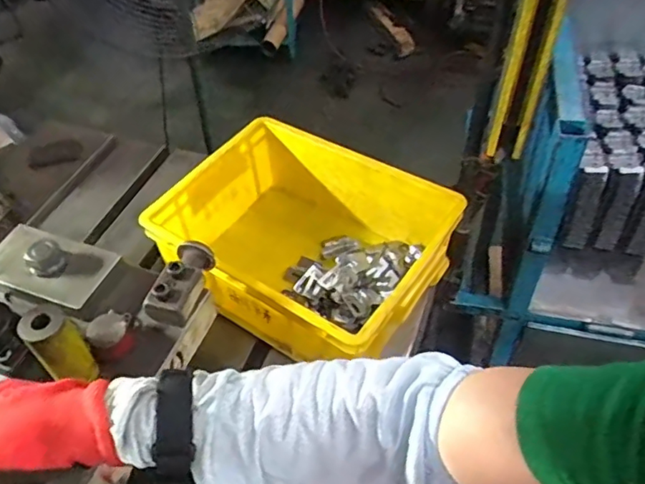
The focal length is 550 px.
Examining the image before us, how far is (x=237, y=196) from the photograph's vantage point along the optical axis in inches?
33.69

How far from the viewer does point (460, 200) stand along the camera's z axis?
70.3 centimetres

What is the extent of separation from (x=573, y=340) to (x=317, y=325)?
0.685 meters

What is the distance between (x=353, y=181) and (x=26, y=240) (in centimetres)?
42.8

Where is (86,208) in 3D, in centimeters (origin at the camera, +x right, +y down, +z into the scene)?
(-39.8, -5.6, 91.8)

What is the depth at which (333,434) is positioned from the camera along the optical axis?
354 mm

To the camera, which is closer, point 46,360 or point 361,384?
point 361,384

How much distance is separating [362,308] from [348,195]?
0.203 metres

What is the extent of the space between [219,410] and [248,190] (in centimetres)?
56.0

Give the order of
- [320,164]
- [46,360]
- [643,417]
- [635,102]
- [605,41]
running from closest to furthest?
[643,417] < [46,360] < [320,164] < [635,102] < [605,41]

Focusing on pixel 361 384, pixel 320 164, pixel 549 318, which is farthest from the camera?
pixel 549 318

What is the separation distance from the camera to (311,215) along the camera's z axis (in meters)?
0.878

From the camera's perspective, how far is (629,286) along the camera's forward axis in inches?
43.99

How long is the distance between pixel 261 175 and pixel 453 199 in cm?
32.3

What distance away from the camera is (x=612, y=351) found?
1.062 meters

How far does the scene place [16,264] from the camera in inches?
24.43

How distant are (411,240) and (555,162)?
246 mm

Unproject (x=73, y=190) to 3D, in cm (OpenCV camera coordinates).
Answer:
(-43.1, -9.0, 94.2)

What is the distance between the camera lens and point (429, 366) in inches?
14.21

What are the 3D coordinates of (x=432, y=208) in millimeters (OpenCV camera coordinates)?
(144, -44, 736)

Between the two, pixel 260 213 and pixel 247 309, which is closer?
pixel 247 309

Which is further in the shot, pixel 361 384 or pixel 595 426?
pixel 361 384

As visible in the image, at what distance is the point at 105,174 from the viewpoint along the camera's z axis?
97.5cm
